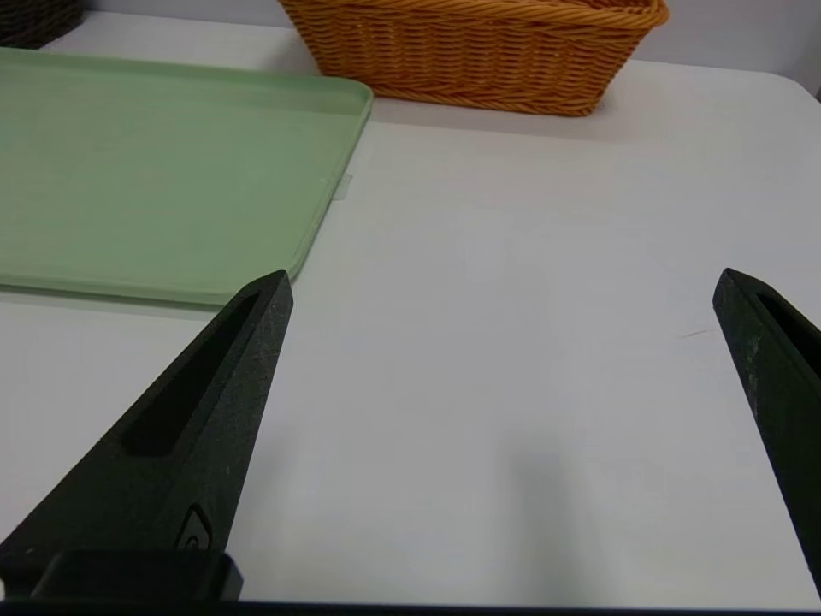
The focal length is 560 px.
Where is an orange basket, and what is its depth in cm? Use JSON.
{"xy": [483, 59], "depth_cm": 41.1}
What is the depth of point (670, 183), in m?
0.379
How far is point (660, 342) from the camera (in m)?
0.264
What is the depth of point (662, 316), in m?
0.278
